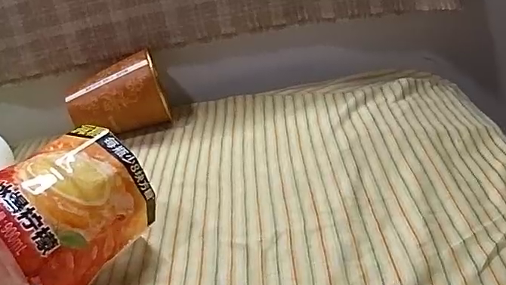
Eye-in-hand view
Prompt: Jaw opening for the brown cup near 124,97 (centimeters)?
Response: Probably around 5.8 centimeters.

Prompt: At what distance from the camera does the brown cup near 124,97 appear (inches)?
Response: I'd say 15.0 inches.

